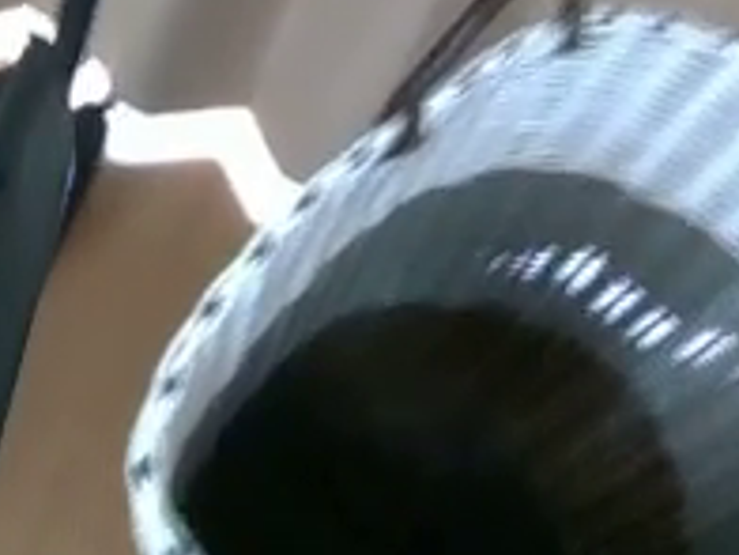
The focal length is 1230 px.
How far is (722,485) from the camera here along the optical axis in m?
0.878

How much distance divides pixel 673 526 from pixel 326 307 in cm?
32.3

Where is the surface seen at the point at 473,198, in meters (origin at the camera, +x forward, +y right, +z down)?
(0.779, 0.068, -0.050)

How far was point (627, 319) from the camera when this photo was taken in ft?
2.959

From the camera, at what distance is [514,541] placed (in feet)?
3.204

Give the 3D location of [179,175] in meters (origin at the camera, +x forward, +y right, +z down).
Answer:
(0.989, -0.147, -0.081)

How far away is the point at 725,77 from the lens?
687mm

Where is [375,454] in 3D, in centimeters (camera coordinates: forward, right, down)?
(95.3, 0.8, 13.3)

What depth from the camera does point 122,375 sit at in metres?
0.908

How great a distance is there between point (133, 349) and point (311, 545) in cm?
19.0

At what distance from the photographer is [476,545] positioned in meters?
0.963

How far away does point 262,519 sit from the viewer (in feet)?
2.952

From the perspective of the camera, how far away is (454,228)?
0.804 metres

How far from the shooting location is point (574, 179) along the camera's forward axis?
2.596ft
